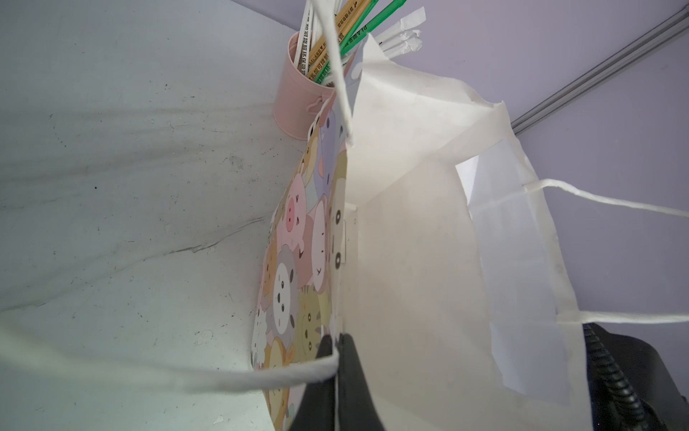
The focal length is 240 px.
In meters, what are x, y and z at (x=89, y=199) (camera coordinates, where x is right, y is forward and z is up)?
(-0.281, 0.274, 0.014)

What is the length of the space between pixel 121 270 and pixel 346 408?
0.314 meters

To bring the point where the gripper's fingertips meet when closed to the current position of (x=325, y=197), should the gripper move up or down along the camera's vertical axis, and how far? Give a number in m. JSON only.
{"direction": "up", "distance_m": 0.058}

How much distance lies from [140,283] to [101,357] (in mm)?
69

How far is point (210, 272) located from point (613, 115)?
0.881m

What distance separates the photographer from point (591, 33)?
0.513 meters

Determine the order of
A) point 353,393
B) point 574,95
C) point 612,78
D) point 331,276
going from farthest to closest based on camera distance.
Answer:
point 574,95
point 612,78
point 331,276
point 353,393

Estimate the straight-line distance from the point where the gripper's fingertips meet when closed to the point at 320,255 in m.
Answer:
0.041

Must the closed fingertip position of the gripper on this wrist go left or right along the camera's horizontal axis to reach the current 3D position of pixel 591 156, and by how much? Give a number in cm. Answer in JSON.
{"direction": "right", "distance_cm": 61.7}

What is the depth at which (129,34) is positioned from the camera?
1.152 feet

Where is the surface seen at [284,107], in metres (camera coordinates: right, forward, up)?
(-0.082, 0.370, 0.149)

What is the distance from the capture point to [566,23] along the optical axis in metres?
0.499

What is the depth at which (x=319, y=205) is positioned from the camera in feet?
0.427

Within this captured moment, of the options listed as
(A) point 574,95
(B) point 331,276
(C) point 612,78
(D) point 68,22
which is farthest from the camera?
(A) point 574,95

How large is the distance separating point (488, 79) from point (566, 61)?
6.33 inches

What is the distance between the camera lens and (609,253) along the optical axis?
534 millimetres

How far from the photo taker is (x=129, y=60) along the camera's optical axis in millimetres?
340

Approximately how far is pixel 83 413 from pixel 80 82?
0.351m

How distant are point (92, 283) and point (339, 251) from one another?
0.306 meters

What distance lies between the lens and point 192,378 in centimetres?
26.1

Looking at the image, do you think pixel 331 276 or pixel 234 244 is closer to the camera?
pixel 331 276

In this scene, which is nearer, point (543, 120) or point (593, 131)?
point (593, 131)

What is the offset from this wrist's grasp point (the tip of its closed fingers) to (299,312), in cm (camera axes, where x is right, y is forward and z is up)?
(-2.1, 4.5, -0.2)

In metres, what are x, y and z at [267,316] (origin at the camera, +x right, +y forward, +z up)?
(-0.062, 0.214, -0.085)

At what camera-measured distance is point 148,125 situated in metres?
0.323

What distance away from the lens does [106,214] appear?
0.276m

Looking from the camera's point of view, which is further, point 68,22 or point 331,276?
point 68,22
